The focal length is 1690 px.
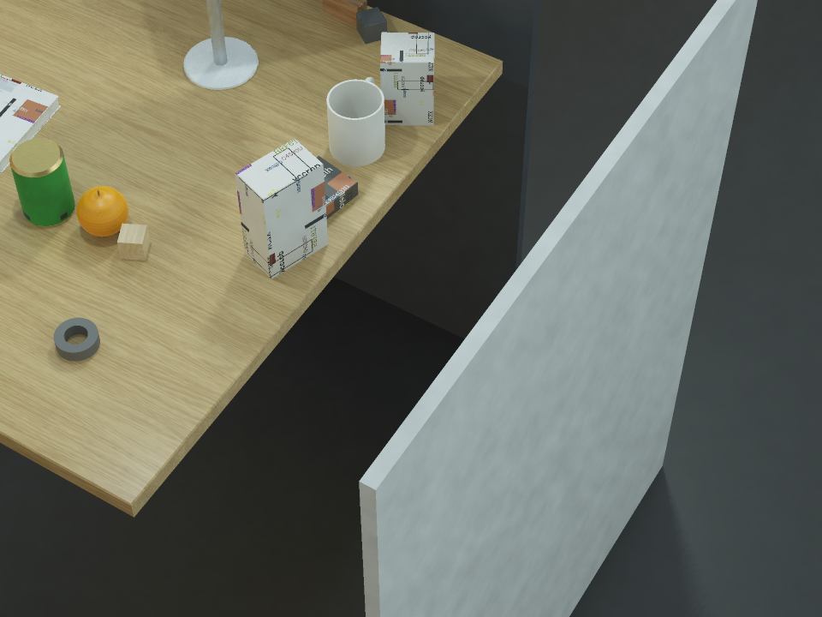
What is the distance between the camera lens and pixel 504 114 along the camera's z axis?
281.5 cm

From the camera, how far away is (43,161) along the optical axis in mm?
2327

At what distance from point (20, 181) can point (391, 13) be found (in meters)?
0.753

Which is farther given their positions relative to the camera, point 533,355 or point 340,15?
point 340,15

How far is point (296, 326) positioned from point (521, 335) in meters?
1.466

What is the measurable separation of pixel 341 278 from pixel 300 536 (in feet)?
1.983

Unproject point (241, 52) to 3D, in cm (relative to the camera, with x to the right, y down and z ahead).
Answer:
(-26.1, -39.4, 261.2)

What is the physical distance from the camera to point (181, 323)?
229.0 centimetres

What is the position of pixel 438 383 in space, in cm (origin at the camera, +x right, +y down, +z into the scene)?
(2.9, 7.9, 179.0)

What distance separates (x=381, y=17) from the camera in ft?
8.590

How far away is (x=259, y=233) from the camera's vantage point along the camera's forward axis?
2.285m

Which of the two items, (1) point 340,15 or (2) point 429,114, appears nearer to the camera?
(2) point 429,114

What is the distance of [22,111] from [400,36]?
0.573 metres

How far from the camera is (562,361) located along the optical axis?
2158mm

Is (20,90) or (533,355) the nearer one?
(533,355)

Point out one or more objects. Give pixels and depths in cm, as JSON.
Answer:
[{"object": "box", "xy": [282, 207], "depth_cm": 225.0}]

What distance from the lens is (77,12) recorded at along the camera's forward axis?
8.801 ft

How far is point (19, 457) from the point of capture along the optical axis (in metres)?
3.171
